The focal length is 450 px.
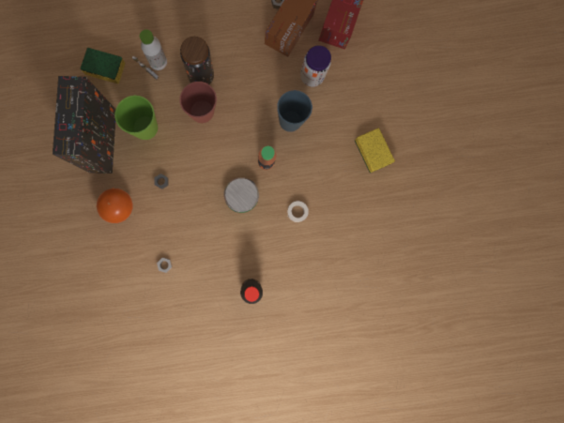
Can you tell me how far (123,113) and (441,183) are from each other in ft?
2.604

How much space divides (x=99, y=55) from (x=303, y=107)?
1.714 ft

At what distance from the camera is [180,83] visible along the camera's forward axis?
3.698 ft

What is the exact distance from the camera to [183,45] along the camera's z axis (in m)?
0.981

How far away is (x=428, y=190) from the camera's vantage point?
45.25 inches

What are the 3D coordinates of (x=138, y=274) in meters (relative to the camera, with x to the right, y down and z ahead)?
(-0.352, 0.154, 1.076)

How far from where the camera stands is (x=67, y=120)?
881 millimetres

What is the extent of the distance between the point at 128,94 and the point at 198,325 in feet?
1.995

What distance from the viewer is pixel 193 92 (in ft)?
3.526

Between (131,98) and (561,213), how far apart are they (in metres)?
1.074

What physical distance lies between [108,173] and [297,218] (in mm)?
480

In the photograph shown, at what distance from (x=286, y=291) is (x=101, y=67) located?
71.6 centimetres

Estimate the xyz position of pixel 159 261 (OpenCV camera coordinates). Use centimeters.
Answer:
(-29.8, 12.0, 106.6)

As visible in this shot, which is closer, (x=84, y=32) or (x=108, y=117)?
(x=108, y=117)

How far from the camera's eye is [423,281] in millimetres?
1128

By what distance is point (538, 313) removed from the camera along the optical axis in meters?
1.142

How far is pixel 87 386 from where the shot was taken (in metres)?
1.043

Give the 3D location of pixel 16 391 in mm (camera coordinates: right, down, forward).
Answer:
(-636, 432, 1029)

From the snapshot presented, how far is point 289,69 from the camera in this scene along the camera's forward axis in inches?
45.34

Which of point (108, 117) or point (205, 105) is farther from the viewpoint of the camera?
point (205, 105)
